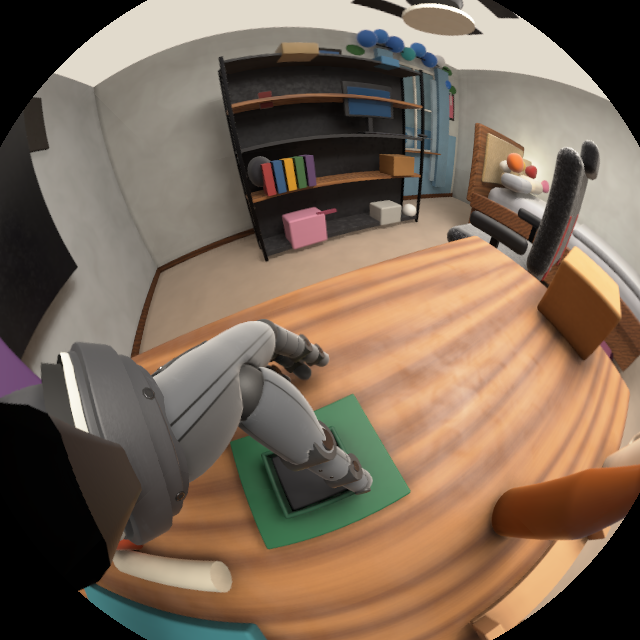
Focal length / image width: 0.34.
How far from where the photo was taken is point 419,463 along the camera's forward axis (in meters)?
0.155

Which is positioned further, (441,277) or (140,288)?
(140,288)

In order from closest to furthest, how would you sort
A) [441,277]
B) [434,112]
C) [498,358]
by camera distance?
1. [498,358]
2. [441,277]
3. [434,112]

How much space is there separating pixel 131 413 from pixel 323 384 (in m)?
0.201

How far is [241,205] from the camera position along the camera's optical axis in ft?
7.362

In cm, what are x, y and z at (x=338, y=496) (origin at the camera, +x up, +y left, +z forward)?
(-13.0, -1.4, 12.5)

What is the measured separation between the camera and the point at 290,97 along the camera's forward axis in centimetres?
104.6

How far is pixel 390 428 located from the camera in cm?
18.3

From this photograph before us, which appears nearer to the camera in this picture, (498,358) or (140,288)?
(498,358)

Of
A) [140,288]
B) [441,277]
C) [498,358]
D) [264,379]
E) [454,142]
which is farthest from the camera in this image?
[454,142]

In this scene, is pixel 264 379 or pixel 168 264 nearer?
pixel 264 379

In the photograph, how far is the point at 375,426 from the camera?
0.186 m

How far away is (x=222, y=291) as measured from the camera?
1.785 meters

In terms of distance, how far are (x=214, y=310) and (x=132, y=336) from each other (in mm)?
814

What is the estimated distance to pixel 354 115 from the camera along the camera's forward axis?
1341 mm

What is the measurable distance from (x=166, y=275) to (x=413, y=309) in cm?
282.6

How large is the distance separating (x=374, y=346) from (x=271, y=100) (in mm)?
1910

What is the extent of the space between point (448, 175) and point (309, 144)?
295.7 centimetres

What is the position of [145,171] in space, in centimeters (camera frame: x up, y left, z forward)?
(159.7, 187.6, 142.8)

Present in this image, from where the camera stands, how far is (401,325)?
0.265 meters

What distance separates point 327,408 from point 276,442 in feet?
0.386

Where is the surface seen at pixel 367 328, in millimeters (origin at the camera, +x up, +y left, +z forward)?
(-11, -59, 268)

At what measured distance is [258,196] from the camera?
5.296 ft
